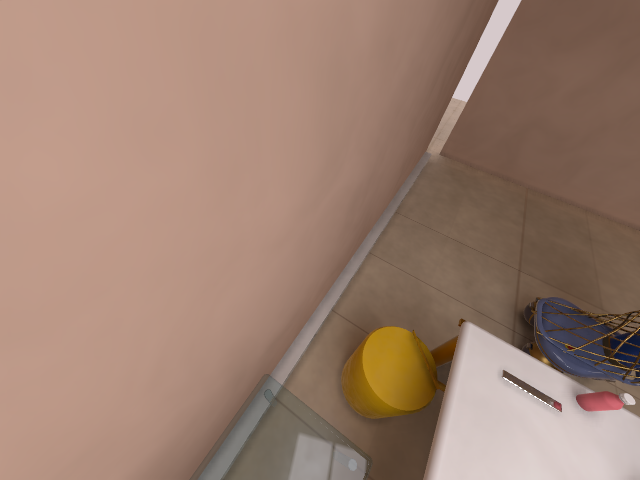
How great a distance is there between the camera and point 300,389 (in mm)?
1315

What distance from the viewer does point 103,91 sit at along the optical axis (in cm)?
17.6

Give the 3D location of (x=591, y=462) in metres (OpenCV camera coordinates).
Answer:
(0.737, 0.604, 0.643)

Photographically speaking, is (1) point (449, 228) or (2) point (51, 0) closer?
(2) point (51, 0)

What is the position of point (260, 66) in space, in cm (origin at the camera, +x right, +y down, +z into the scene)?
(-7.1, -20.7, 28.3)

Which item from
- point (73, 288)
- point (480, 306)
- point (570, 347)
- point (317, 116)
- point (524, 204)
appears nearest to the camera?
point (73, 288)

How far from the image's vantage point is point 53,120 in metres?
0.162

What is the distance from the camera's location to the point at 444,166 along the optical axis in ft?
9.479

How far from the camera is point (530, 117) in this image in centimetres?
236.9

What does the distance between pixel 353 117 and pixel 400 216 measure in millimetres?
1815

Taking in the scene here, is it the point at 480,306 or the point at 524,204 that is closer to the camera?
the point at 480,306

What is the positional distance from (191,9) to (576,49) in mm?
3162

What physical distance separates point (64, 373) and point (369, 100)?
0.745 meters

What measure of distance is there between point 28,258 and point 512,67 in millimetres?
3308

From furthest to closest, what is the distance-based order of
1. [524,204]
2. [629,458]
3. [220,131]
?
[524,204], [629,458], [220,131]

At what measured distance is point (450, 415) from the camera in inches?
26.82

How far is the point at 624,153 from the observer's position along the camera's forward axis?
2.179m

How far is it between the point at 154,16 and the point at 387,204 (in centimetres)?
208.5

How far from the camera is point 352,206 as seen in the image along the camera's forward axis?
1023 mm

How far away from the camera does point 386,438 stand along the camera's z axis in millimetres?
1216

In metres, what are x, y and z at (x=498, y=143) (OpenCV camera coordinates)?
(1.991, -1.076, 2.643)

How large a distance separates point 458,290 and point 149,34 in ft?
6.843
